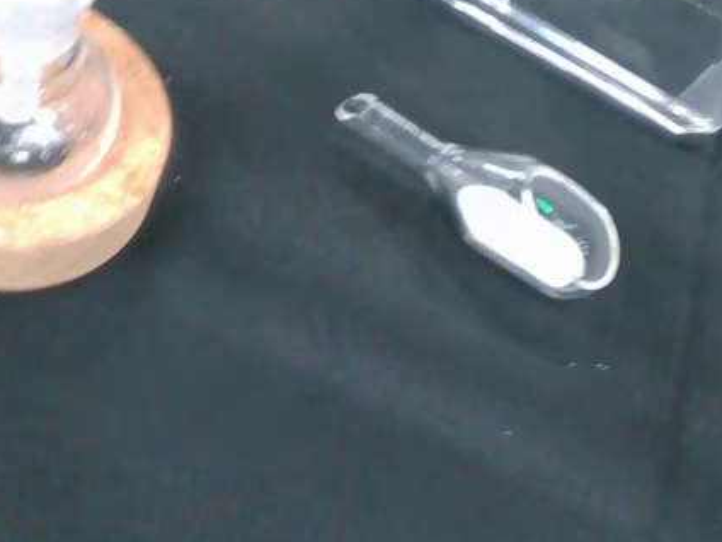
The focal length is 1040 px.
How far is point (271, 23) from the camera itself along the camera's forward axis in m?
0.357

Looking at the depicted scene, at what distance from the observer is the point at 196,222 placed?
1.044 ft

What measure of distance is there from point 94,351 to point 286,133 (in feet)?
0.318

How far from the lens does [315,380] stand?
31.2 centimetres

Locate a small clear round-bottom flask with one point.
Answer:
(11, 92)

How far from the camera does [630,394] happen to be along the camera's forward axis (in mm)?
350

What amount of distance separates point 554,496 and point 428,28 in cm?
17.3

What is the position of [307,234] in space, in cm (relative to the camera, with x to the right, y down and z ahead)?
(-1.7, -1.2, 33.0)

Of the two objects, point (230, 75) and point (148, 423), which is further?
point (230, 75)

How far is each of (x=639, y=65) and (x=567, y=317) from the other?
0.396 ft

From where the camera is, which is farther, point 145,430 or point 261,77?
point 261,77

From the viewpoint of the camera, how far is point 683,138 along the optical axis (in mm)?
407

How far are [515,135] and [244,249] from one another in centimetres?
11.6

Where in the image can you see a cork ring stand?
(11, 176)

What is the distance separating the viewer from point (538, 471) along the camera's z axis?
32.7 cm

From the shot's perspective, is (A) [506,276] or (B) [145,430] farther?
(A) [506,276]

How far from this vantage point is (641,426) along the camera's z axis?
0.347 m

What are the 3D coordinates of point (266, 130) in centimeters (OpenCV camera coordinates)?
(-3.1, -4.6, 34.0)

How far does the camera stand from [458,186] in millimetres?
347
